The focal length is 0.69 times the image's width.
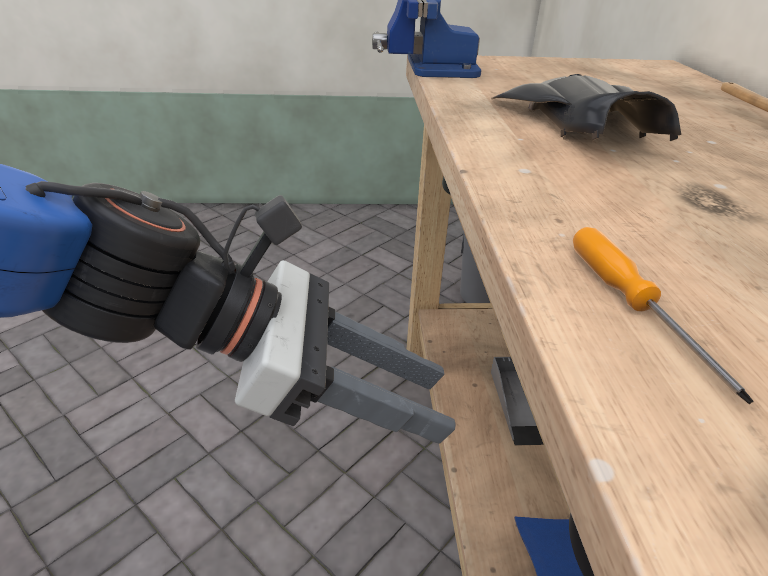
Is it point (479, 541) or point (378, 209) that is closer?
point (479, 541)

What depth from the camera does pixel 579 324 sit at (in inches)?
16.05

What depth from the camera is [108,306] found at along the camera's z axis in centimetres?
34.4

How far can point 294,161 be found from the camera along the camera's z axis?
7.883 feet

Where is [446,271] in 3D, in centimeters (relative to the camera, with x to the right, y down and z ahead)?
(24.4, -6.4, 208.9)

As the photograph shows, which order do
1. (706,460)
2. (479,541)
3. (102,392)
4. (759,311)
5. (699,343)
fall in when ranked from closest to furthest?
(706,460) → (699,343) → (759,311) → (479,541) → (102,392)

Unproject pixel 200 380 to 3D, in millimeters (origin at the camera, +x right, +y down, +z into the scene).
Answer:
(-535, 270, 1561)

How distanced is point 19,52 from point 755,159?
2.475 metres

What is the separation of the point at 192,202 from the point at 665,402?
2440mm

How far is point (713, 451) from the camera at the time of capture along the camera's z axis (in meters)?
0.313

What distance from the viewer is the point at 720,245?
51.7 cm

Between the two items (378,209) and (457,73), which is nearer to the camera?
(457,73)

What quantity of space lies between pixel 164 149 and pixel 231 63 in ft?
1.606

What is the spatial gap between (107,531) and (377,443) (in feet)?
2.114

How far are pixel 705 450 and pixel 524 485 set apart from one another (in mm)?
768

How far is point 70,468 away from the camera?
130.2 cm

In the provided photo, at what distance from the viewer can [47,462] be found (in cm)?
131.4

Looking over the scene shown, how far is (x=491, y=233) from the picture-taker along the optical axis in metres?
0.521

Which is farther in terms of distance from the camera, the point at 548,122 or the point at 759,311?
the point at 548,122

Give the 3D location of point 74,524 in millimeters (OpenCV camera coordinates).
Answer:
(-686, 524, 1187)

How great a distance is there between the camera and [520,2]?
2.095 meters

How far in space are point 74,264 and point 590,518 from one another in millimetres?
341

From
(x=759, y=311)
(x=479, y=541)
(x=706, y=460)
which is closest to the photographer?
(x=706, y=460)
